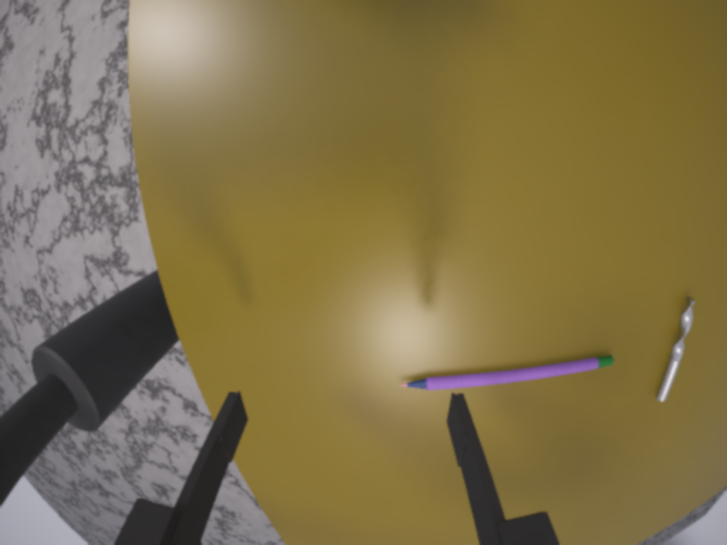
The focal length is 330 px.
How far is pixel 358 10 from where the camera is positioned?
122 millimetres

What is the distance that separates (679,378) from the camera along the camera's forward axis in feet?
0.610

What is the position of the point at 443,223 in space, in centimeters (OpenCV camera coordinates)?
(3.8, -2.3, 15.4)

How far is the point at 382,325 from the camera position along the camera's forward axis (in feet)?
0.567

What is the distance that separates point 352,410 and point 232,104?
18.5 cm

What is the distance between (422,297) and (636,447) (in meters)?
0.287

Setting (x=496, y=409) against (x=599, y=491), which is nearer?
(x=496, y=409)

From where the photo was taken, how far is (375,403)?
0.190 m

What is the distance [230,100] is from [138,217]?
1019 mm

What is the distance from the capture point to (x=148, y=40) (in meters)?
0.124

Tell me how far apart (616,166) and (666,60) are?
0.092 metres

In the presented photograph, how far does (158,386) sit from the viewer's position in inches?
44.08

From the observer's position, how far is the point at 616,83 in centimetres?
12.4

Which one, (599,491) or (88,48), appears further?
(88,48)

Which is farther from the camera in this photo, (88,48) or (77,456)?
(77,456)

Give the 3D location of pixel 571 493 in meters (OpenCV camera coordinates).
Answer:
(0.204, 0.217, 0.230)

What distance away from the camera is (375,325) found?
0.173 metres

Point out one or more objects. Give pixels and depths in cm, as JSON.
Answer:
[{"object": "pen", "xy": [510, 375], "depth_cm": 17.4}]
